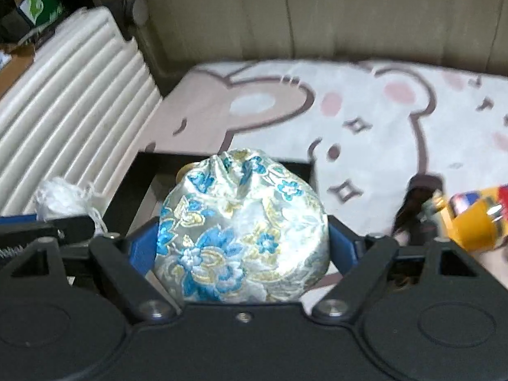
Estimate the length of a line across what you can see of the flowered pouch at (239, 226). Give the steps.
Physical size ≈ 7.1 cm
Endpoints: (159, 226), (327, 226)
Apparent size = 327 − 159 = 168 px
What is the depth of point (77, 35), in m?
0.330
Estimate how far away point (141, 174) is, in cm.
33.4
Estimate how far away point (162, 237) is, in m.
0.119
